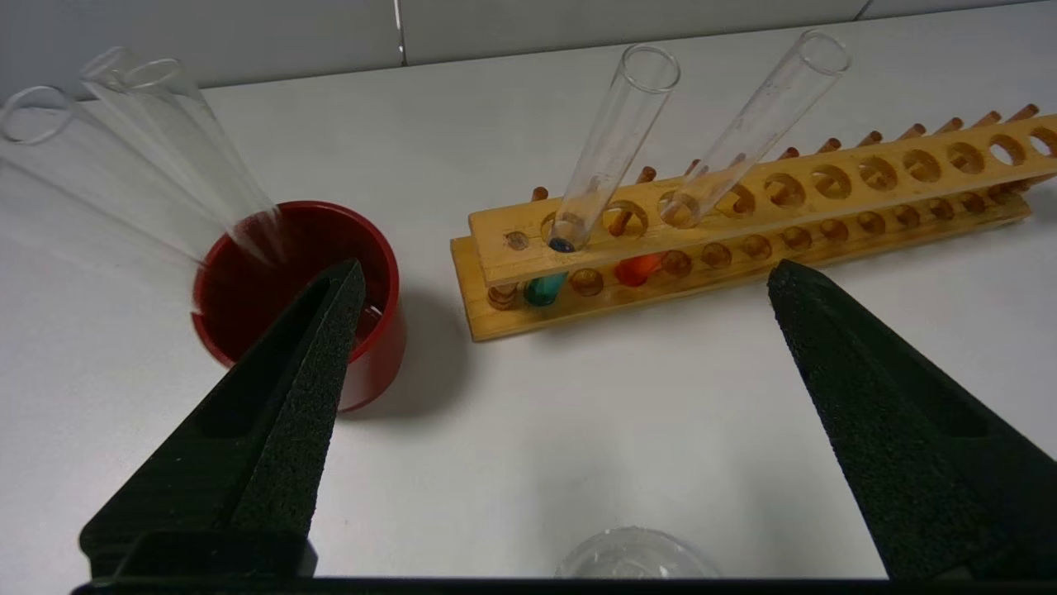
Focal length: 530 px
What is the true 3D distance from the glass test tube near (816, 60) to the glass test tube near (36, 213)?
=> 41.5 cm
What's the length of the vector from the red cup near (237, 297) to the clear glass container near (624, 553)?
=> 22.5 cm
